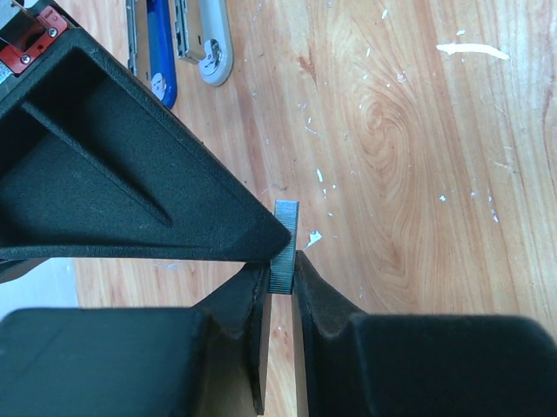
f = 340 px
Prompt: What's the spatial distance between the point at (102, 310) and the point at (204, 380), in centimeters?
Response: 1.4 centimeters

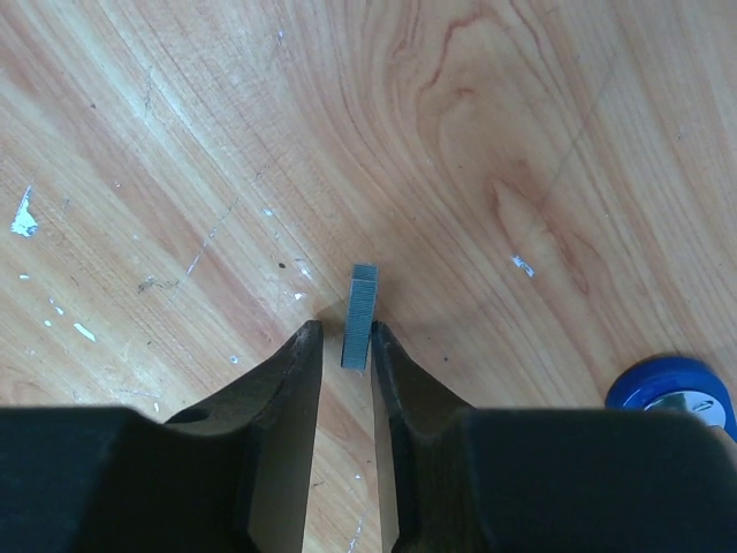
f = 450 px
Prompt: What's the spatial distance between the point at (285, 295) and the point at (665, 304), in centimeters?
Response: 12.3 centimeters

